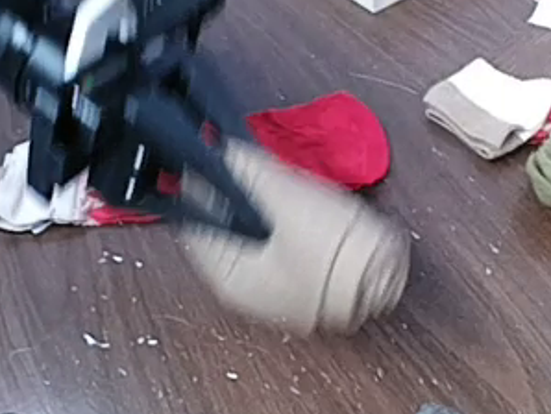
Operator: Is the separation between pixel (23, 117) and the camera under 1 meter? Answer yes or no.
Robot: Yes
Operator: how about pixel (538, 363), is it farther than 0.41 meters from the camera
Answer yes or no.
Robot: No
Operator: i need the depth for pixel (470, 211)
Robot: 0.367 meters
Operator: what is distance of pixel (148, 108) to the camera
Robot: 0.245 meters
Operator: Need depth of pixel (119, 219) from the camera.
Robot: 0.396 meters
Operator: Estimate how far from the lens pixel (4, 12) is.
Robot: 0.257 meters
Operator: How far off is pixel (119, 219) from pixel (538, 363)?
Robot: 0.265 meters
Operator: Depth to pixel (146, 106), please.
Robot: 0.245 meters
